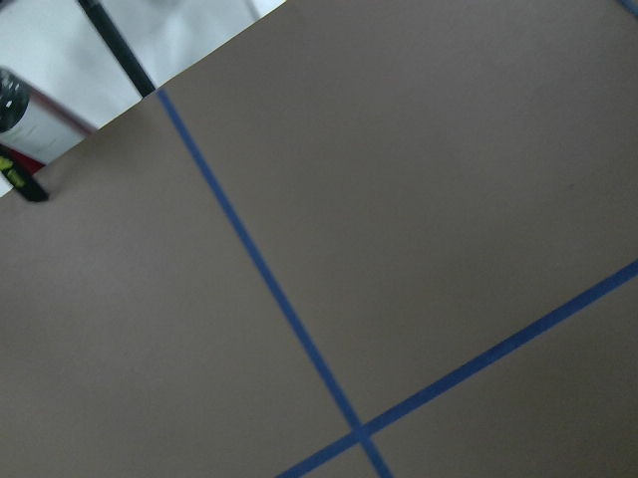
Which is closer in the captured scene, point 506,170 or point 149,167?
point 506,170

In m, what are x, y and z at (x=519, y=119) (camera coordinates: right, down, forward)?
(0.173, -0.106, 0.401)

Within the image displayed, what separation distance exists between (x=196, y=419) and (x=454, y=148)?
1.069 feet

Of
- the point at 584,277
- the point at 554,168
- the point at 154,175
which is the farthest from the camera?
the point at 154,175

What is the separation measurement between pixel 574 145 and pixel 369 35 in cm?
21.4

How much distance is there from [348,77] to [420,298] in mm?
221

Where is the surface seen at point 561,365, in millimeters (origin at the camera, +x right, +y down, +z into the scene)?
(184, 94, 351)

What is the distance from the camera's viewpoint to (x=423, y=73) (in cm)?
43.0

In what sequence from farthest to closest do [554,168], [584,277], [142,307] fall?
[142,307] → [554,168] → [584,277]

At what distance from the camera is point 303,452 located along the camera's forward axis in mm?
377

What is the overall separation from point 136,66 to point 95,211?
7.42 inches

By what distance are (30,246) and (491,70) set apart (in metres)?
0.486

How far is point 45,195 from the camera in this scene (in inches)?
19.20

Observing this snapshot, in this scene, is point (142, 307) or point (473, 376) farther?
point (142, 307)

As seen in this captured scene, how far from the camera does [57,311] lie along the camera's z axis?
0.456 m

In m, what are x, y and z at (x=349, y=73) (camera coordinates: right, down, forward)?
(0.029, -0.162, 0.446)

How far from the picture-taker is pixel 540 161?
0.389 m

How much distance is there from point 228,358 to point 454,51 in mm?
347

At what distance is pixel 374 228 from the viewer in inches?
16.02

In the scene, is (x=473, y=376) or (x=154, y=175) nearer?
(x=473, y=376)

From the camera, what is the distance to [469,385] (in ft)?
1.188

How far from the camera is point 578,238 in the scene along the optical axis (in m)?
0.369

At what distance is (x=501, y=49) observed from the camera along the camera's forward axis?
0.418 metres
